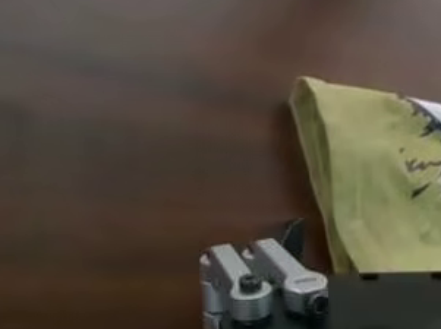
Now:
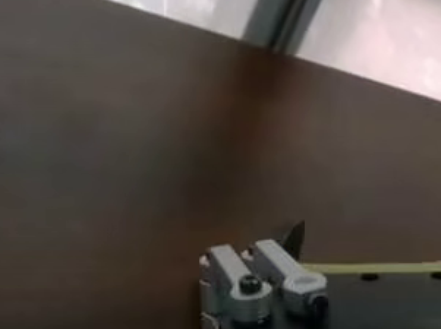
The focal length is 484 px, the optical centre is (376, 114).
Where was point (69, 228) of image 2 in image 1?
[348, 32]
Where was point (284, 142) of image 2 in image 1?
out of view
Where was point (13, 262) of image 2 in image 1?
[323, 53]
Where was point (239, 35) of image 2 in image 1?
out of view
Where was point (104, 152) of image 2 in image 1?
out of view
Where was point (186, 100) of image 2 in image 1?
out of view
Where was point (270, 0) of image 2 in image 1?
out of view
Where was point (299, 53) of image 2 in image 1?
out of view
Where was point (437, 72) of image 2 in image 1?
out of view
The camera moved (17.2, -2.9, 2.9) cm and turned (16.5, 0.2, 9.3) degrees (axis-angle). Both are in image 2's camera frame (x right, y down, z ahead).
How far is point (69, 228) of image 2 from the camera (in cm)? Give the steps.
In image 1: (348, 32)
Lens distortion: small
Without the rotation = (348, 32) rotated by (-16.5, -0.2, -9.3) degrees = (345, 178)
Disparity in x = 345 - 69 = 276 px
Pixels from centre = 345 - 376 = -31 px
Depth = (focal length * move right - pixels from centre * move ahead) / disparity = (484 * 17.2 - (-31) * 2.9) / 276 = (8324.8 - (-89.9)) / 276 = 8414.7 / 276 = 30.5 cm
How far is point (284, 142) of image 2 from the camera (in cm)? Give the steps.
In image 1: out of view, so can't triangulate
Estimated depth ≈ 47.9 cm
